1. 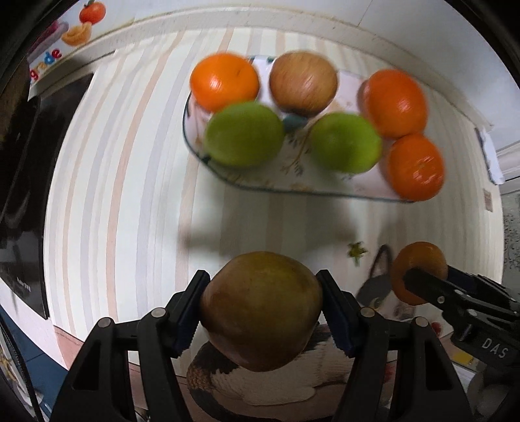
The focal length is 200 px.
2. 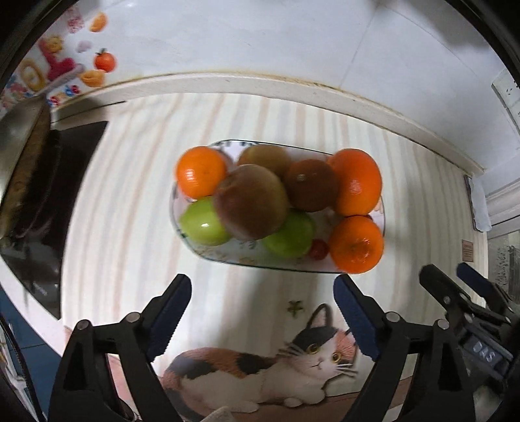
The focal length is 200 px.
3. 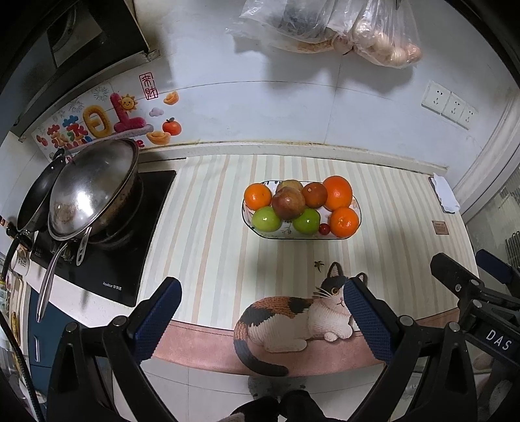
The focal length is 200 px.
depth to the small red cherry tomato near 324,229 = 40.2 cm
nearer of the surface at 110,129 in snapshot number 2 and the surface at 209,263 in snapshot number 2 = The surface at 209,263 in snapshot number 2
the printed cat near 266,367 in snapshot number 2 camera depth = 20.3 cm
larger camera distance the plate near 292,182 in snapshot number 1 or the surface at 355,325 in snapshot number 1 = The plate near 292,182 in snapshot number 1
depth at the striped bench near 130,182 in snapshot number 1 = 18.7 cm
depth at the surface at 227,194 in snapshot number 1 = 19.1 cm
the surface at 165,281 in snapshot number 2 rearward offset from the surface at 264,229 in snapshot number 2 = 6.3 cm
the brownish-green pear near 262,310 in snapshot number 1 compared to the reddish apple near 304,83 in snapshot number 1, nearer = The brownish-green pear
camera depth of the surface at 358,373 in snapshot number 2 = 20.3 cm
